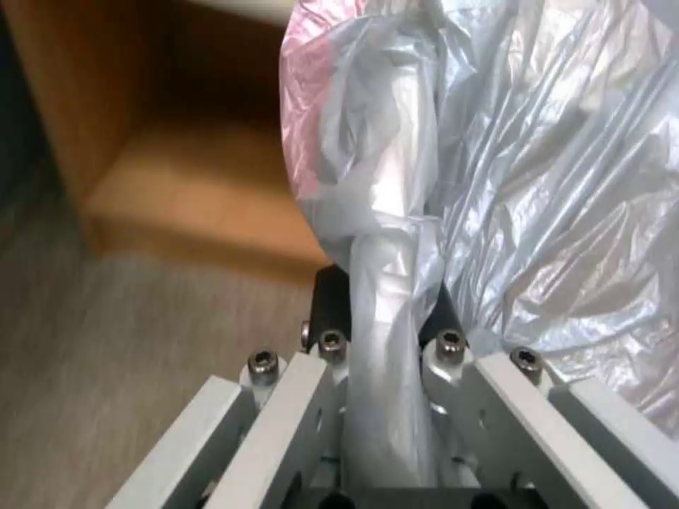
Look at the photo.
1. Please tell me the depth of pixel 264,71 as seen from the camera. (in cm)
Roughly 59.5cm.
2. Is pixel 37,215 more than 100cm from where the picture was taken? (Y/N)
N.
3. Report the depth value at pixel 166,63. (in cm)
Roughly 55.2cm.
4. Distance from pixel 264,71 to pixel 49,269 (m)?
Roughly 0.383m.
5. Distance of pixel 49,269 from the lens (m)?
Roughly 0.420m.
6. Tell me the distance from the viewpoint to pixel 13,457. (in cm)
Roughly 32.1cm.
